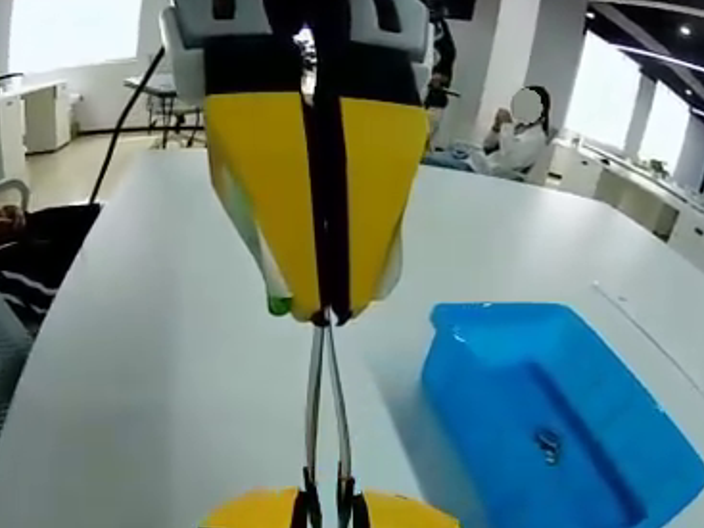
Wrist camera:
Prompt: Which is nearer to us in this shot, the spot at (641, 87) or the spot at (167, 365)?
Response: Pretty sure it's the spot at (167, 365).

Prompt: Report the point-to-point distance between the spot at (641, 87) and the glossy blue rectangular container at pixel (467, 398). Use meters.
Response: Estimated: 6.422 m.

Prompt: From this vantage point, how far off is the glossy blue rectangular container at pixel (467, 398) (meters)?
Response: Its depth is about 0.195 m.

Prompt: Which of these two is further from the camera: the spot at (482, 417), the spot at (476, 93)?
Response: My answer is the spot at (476, 93).

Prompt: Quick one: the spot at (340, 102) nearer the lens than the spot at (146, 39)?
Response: yep

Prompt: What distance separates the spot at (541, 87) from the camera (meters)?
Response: I'd say 1.983 m.

